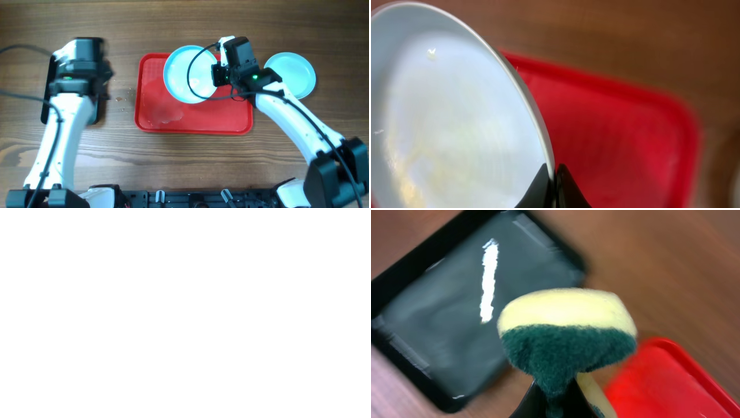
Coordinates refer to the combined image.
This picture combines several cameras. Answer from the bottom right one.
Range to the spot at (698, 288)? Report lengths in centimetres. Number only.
33.2
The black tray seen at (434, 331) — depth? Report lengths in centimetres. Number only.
25.7
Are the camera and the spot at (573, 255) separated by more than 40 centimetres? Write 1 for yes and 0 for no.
0
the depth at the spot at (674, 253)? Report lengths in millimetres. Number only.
337
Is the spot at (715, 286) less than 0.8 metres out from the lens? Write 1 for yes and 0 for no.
1
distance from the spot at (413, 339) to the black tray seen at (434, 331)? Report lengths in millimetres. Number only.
27
